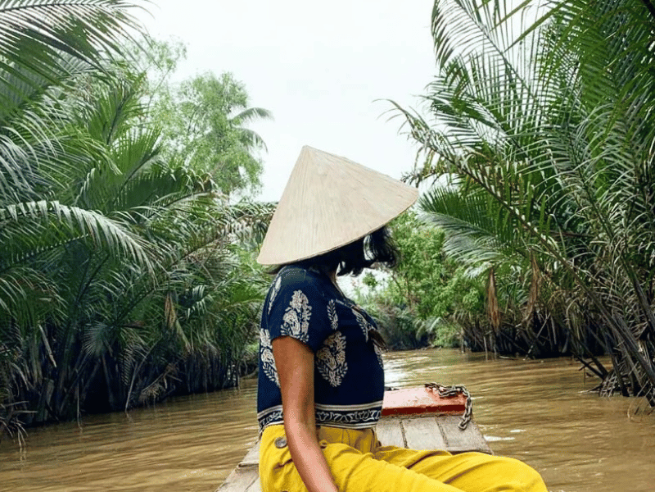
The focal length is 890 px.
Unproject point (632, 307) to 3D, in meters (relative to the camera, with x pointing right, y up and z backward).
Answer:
(2.59, -0.53, -7.54)

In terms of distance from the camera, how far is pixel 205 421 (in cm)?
1202

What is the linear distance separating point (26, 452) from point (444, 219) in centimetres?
639

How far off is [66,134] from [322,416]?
9.23 metres

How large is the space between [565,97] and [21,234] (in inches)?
244

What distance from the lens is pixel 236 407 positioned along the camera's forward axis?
46.1ft

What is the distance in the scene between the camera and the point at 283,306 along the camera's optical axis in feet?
6.64

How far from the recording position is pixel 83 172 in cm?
1177

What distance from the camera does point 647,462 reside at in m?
5.89

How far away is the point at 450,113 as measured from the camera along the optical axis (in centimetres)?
873

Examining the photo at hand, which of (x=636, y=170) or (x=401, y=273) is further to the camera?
(x=401, y=273)

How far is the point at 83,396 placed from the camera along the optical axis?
49.3 ft

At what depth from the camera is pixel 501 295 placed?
19.1 meters

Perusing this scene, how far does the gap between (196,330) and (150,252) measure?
5.81m

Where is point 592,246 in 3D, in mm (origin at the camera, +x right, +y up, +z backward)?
(2483, -4, -8312)

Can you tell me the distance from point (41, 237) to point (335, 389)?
29.6ft

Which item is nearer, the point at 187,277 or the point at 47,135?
the point at 47,135

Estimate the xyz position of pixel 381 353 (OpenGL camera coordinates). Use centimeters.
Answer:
(14, -28, -229)

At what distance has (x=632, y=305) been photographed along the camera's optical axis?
24.5ft

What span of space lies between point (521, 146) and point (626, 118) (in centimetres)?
164

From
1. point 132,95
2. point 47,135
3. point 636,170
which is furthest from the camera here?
point 132,95

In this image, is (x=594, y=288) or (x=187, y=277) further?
(x=187, y=277)

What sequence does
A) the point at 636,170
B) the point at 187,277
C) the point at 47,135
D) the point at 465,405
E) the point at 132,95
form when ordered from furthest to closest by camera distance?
1. the point at 187,277
2. the point at 132,95
3. the point at 47,135
4. the point at 636,170
5. the point at 465,405
